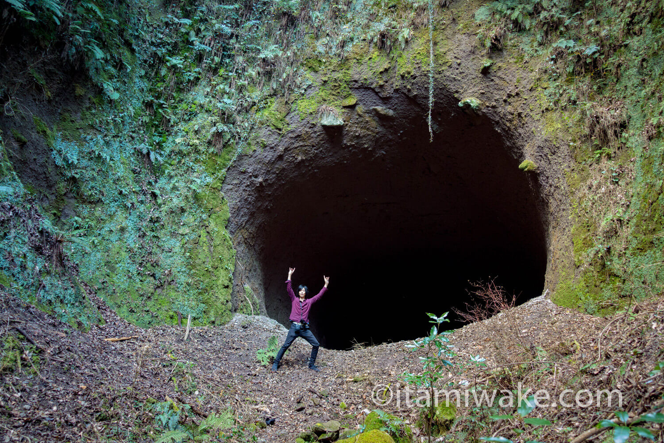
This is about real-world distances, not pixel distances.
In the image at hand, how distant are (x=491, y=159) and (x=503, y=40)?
216cm

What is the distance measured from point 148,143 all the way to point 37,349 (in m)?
4.07

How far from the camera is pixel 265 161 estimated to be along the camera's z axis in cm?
740

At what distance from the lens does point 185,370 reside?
14.6 feet

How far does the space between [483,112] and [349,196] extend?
353 cm

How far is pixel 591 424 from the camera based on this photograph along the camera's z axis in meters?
2.45

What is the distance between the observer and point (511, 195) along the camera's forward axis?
25.2 ft

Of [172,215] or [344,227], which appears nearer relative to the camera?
[172,215]

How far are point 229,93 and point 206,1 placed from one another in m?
2.19

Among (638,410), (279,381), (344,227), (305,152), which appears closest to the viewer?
(638,410)

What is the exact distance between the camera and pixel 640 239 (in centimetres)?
438

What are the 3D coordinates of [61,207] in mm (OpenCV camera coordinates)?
(-3764, -200, 5230)

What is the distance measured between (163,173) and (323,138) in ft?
10.3

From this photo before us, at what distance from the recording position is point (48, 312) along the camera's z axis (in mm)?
4109

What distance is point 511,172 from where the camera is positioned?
23.8 feet

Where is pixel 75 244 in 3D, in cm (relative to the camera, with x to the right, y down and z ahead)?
(-355, 32, 520)

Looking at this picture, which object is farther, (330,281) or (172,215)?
(330,281)

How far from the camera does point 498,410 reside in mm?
3223

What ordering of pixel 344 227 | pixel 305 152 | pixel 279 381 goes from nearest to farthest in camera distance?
pixel 279 381
pixel 305 152
pixel 344 227

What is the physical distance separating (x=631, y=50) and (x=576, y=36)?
3.44 feet

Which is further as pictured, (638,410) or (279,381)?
(279,381)

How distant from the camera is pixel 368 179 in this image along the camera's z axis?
889cm

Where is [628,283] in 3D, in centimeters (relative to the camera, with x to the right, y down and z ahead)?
(345, 72, 436)
